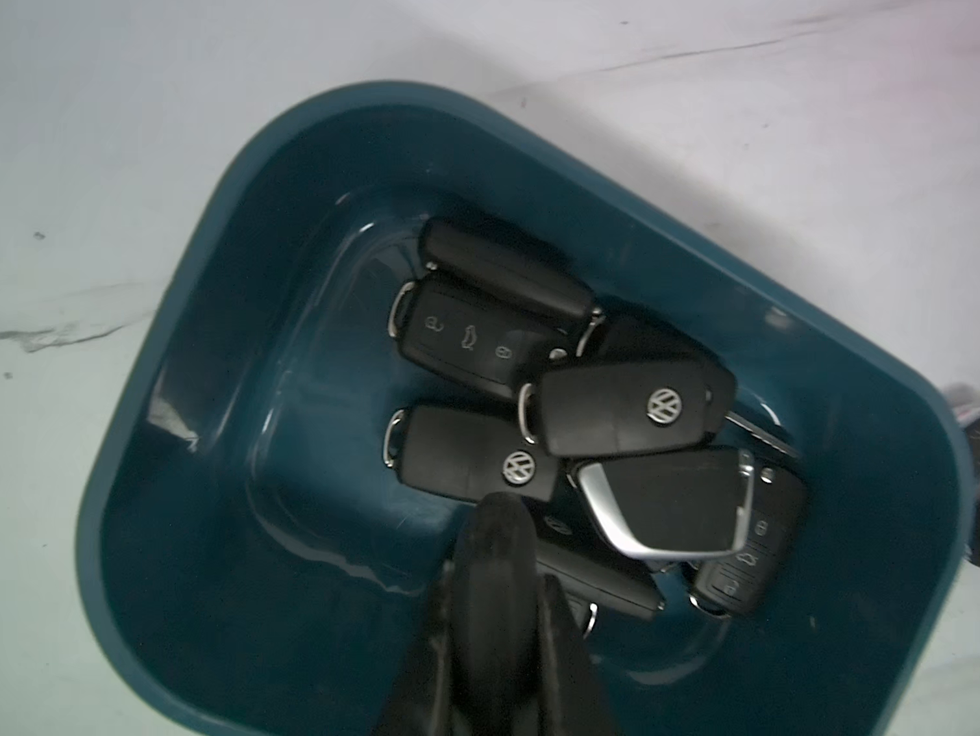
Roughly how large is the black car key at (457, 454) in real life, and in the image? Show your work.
Physical size ≈ 6.7 cm
Opposite edges: (384, 440), (558, 474)
Size in the image = √((558 - 384)² + (474 - 440)²) = 177 px
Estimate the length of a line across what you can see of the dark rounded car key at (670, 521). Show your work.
Physical size ≈ 3.7 cm
Opposite edges: (663, 454), (675, 559)
Size in the image = √((675 - 663)² + (559 - 454)²) = 106 px
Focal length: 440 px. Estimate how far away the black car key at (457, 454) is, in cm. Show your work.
Distance = focal length × physical size / size in the image = 440 × 6.7 / 177 = 16.7 cm
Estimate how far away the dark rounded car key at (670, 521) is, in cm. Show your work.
Distance = focal length × physical size / size in the image = 440 × 3.7 / 106 = 15.4 cm
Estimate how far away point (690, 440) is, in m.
0.156
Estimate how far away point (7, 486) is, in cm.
15.3
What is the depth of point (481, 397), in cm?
17.0
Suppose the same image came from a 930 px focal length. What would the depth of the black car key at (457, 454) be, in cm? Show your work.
Distance = focal length × physical size / size in the image = 930 × 6.7 / 177 = 35.2 cm
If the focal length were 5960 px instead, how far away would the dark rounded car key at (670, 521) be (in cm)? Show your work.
Distance = focal length × physical size / size in the image = 5960 × 3.7 / 106 = 208.0 cm
